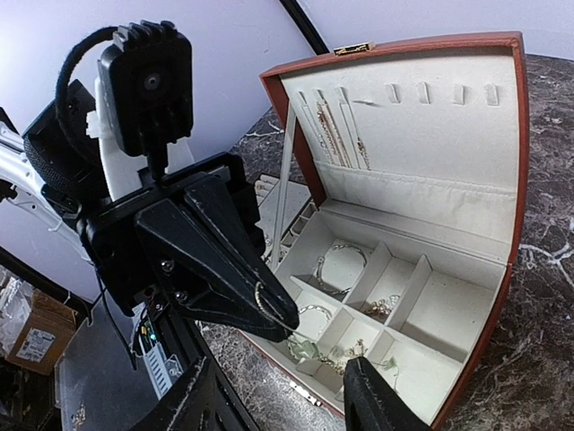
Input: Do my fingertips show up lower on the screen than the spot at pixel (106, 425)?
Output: No
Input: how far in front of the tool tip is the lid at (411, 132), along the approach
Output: 6.6 in
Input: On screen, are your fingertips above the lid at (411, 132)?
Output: No
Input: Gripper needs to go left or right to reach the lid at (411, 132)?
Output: Right
